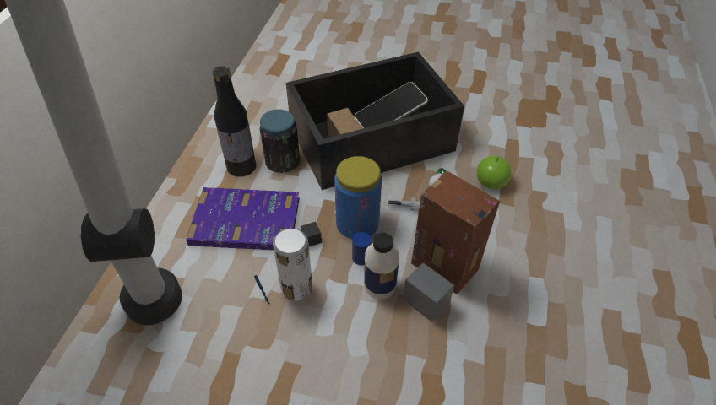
### Need depth of the cylinder at <360, 247> from the camera.
a) 491 mm
b) 3060 mm
c) 904 mm
d) 1663 mm
c

### Compare the depth of pixel <573, 388> and the jar at <279, 141>. Which is farther?
a) the jar at <279, 141>
b) pixel <573, 388>
a

### I need the actual distance from the jar at <279, 141> to the bottle at <232, 126>, not the on-screen one.
a) 54 mm
b) 92 mm
c) 32 mm
b

### Please identify which of the bottle at <232, 126> and pixel <570, 392> is nearest the camera.
a) the bottle at <232, 126>
b) pixel <570, 392>
b

